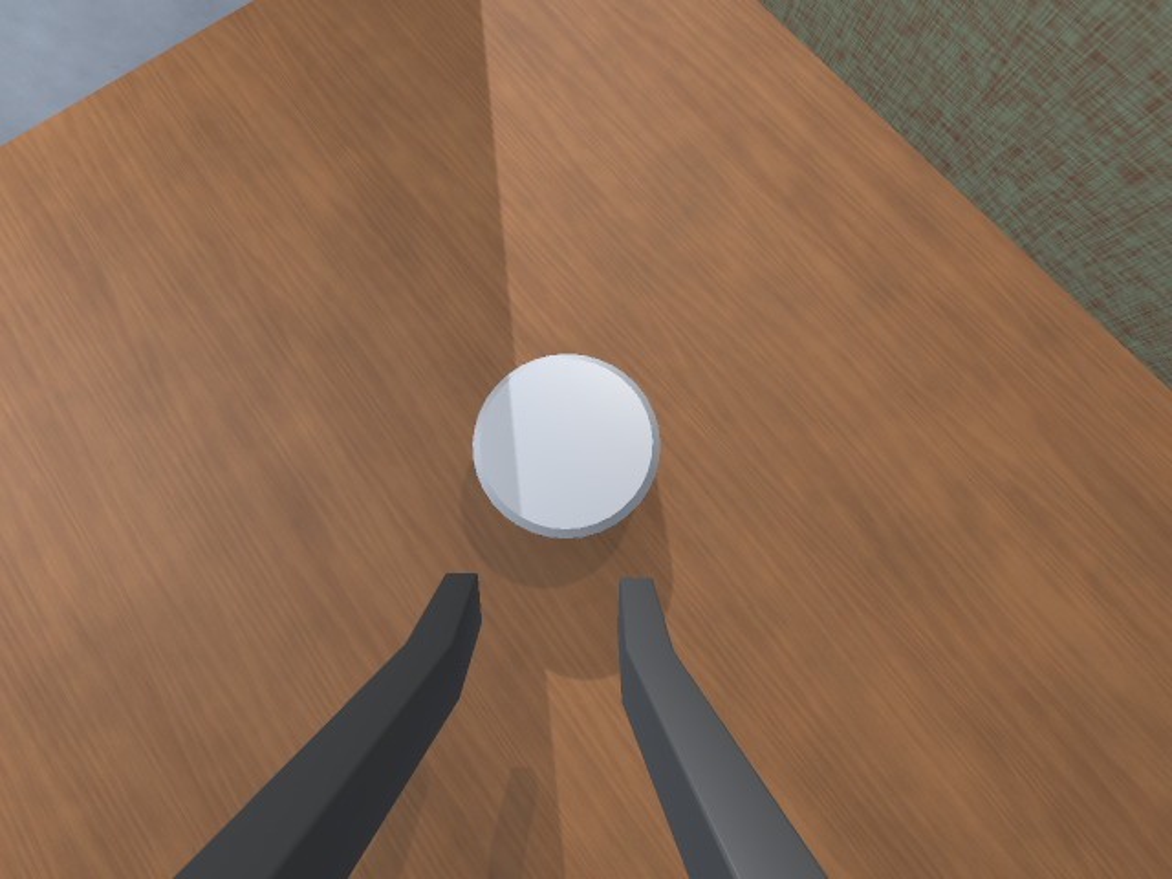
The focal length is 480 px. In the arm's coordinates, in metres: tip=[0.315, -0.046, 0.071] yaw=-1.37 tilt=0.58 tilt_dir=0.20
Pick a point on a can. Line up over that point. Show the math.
Can: at (566, 445)
Spot straight below the gripper: (566, 570)
Gap right in the image: about 0.000 m
Gap up in the image: about 0.056 m
Image right, in the arm's axes = (cos(yaw), sin(yaw)) = (cos(-1.37), sin(-1.37)) = (0.199, -0.980)
Image up, in the arm's axes = (-sin(yaw), cos(yaw)) = (0.980, 0.199)
Move = gap right * image right + gap up * image up = 0.000 * (0.199, -0.980) + 0.056 * (0.980, 0.199) = (0.055, 0.011) m
Target = tip + move = (0.315, -0.046) + (0.055, 0.011) = (0.370, -0.035) m
Length of the move = sqrt(0.055^2 + 0.011^2) = 0.056 m
Lined up before moving (within 0.02 m)? 0.056 >= 0.02, so no
